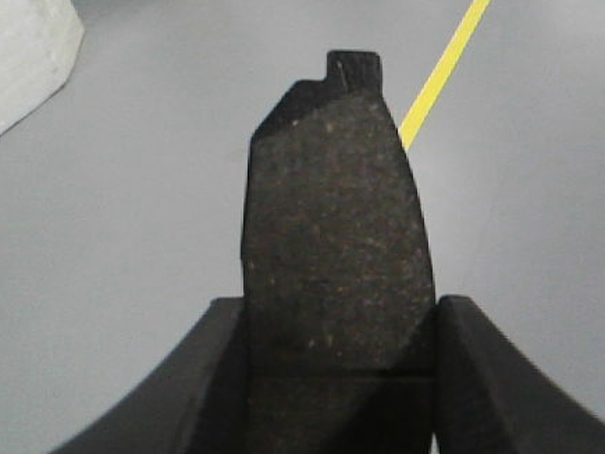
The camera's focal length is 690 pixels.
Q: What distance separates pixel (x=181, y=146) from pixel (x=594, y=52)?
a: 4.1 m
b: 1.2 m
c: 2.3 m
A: b: 1.2 m
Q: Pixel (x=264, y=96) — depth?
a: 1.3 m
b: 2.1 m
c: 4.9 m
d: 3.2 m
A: b: 2.1 m
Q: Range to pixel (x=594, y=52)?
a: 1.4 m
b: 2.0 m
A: b: 2.0 m
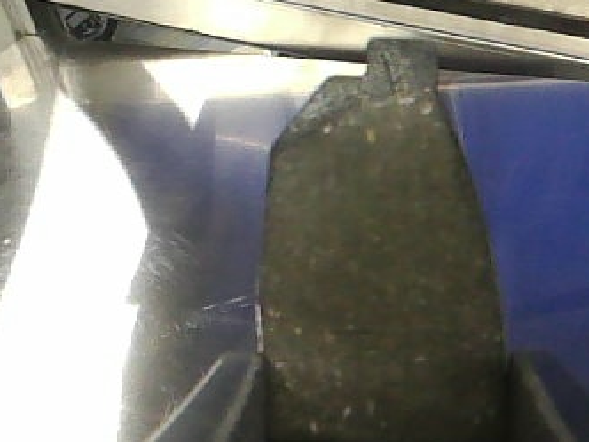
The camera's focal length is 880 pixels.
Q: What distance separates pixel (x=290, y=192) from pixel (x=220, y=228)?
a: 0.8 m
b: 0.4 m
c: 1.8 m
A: b: 0.4 m
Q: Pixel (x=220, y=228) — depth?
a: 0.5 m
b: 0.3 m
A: a: 0.5 m
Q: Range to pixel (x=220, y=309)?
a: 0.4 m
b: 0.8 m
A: a: 0.4 m
